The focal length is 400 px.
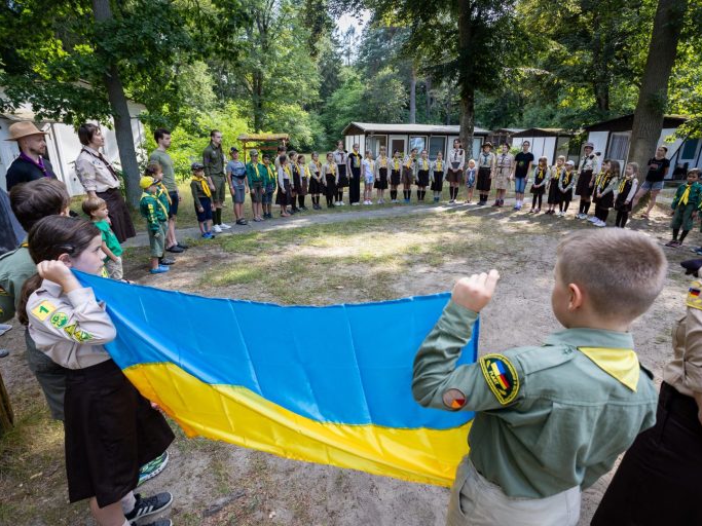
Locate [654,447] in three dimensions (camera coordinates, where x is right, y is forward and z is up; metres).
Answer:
(1.16, 1.50, -0.71)

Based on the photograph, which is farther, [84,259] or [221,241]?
[221,241]

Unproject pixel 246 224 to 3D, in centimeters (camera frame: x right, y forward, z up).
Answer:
(-274, 1050, 101)

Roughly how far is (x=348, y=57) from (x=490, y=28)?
4298cm

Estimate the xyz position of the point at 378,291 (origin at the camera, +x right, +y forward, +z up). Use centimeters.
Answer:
(41, 588, -42)

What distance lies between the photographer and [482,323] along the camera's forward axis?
4.96 meters

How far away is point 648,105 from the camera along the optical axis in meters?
10.7

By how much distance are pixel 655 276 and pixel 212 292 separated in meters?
5.53

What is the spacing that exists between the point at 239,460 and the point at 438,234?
740cm

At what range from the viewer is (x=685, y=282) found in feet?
20.9

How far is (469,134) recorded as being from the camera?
53.2ft

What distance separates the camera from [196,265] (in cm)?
709

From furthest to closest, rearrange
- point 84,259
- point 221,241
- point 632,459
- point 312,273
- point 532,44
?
point 532,44
point 221,241
point 312,273
point 84,259
point 632,459

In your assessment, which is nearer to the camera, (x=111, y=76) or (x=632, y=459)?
(x=632, y=459)

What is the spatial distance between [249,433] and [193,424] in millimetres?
350

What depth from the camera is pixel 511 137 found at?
29.8m

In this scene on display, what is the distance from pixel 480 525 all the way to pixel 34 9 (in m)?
12.5

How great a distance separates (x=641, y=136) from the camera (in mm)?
11028

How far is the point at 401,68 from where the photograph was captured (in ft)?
140

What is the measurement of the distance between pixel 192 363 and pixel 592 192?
11.7 meters

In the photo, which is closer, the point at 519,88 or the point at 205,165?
the point at 205,165

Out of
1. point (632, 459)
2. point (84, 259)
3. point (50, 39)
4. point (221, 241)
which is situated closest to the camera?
point (632, 459)

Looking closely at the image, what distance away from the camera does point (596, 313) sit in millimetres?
1158
